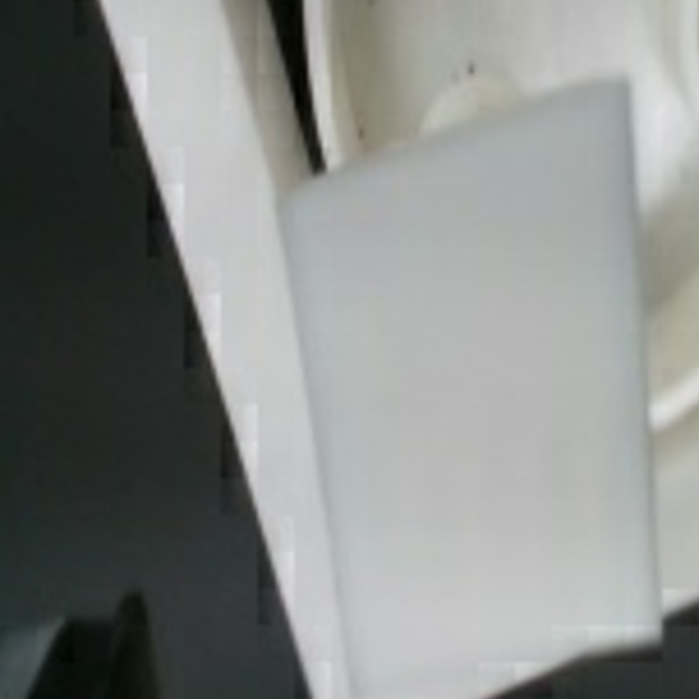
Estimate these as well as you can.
What distance separates point x=590, y=2 from the camera?
Roughly 5.7 inches
how far away is point x=250, y=103 from the camera in this shot
Roughly 5.4 inches
What distance is point x=98, y=163 from the camera at?
Roughly 6.8 inches
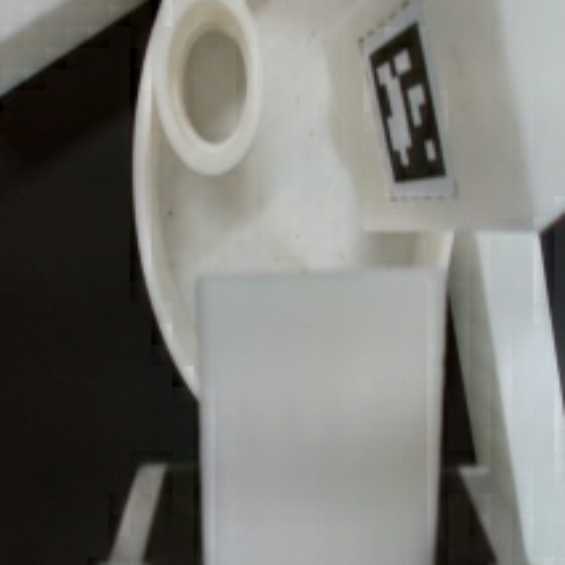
What distance separates point x=407, y=179 from the camera?
Roughly 4.2 inches
how far away is point x=415, y=120 from the camera in this shot
Roughly 3.8 inches
What distance is the seat at x=287, y=197 from the camera at?
Roughly 6.0 inches
